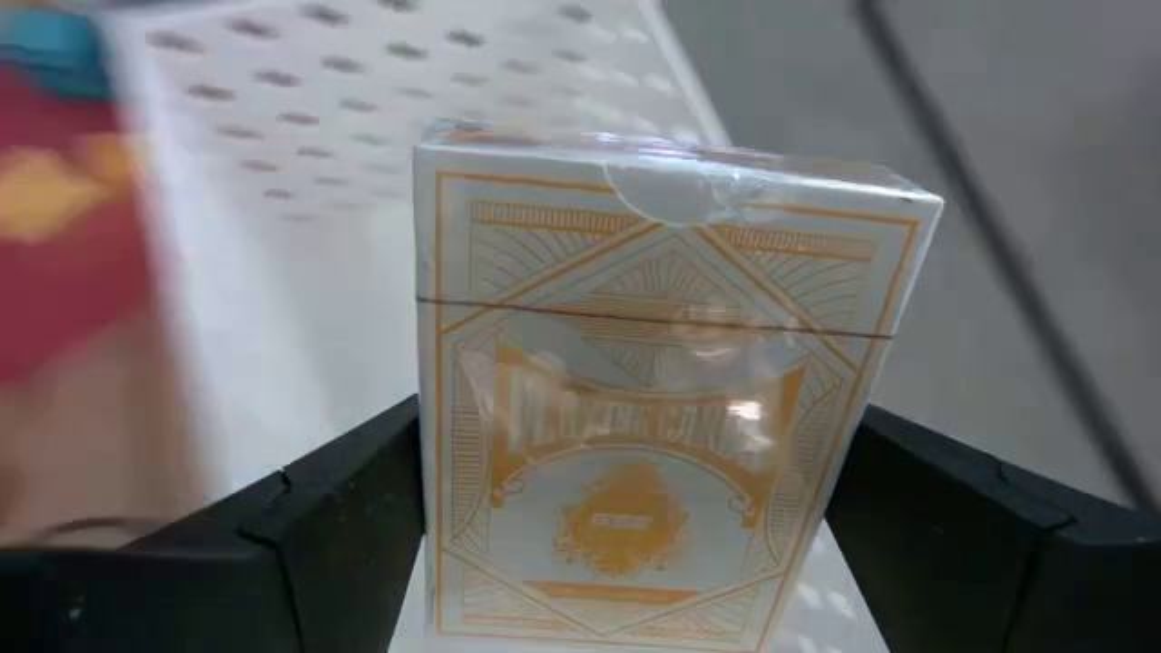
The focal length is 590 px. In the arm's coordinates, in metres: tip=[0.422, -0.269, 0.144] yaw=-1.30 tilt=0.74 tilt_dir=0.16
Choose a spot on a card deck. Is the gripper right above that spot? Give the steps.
Card deck: at (663, 380)
Going straight down, the gripper lands at: (634, 424)
Offset right in the picture ≈ 0.001 m
Offset up in the picture ≈ 0.002 m
Picture right, in the arm's axes = (cos(yaw), sin(yaw)) = (cos(-1.30), sin(-1.30)) = (0.267, -0.964)
Picture up, in the arm's axes = (-sin(yaw), cos(yaw)) = (0.964, 0.267)
Move = offset right * picture right + offset up * picture up = 0.001 * (0.267, -0.964) + 0.002 * (0.964, 0.267) = (0.002, 0.000) m
Goal = tip + move = (0.422, -0.269) + (0.002, 0.000) = (0.424, -0.269) m
Distance to move = sqrt(0.002^2 + 0.000^2) = 0.002 m
Lined up (within 0.02 m)? 0.002 < 0.02, so yes
